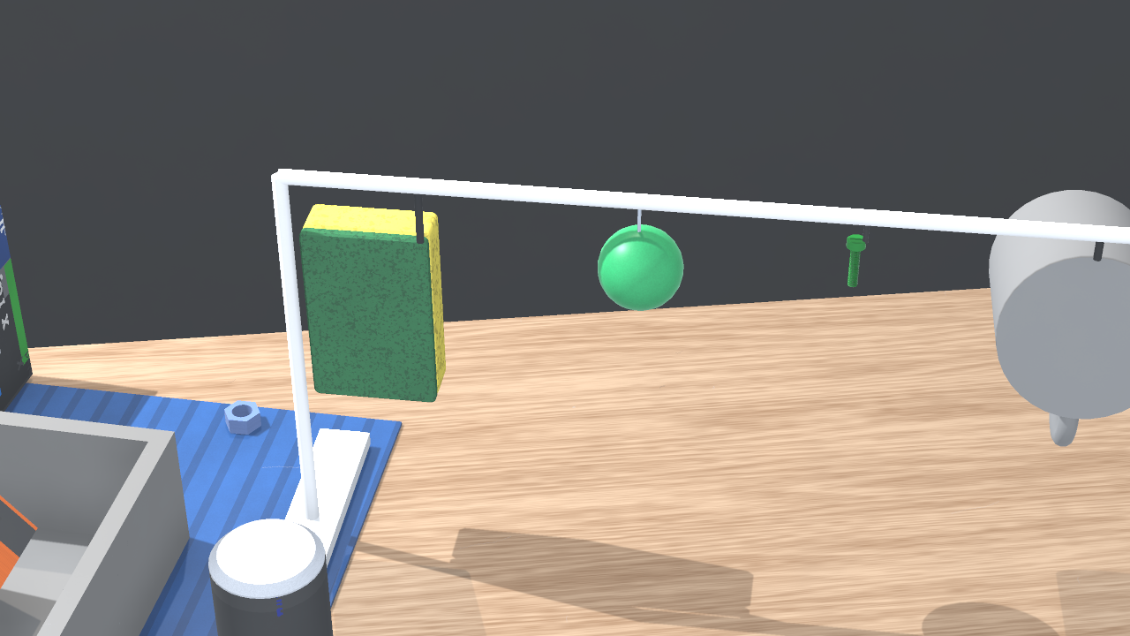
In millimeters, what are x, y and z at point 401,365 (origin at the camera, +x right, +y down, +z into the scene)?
(-86, 25, 1059)

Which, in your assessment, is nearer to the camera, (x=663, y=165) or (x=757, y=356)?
(x=757, y=356)

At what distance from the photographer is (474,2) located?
1.460 m

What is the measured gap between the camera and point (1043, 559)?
1.118 m

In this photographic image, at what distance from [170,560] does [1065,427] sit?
0.482 metres

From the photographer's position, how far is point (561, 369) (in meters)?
1.266

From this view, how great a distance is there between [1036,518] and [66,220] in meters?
0.772

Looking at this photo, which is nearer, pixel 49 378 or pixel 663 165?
pixel 49 378

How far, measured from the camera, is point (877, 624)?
1.077 metres

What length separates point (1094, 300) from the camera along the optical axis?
0.973 metres

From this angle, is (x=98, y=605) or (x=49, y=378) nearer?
(x=98, y=605)

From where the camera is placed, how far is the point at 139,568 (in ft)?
3.469

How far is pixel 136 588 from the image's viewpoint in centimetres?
105.7

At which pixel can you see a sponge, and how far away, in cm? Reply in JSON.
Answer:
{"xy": [373, 303], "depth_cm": 103.9}

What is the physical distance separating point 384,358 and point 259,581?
0.613 ft

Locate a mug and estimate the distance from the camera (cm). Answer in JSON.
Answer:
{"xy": [1065, 313], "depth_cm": 97.8}

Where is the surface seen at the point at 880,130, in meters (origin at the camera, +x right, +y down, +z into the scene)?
(0.243, -0.145, 1.558)

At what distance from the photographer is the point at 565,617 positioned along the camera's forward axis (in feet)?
3.547

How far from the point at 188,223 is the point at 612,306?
0.342m
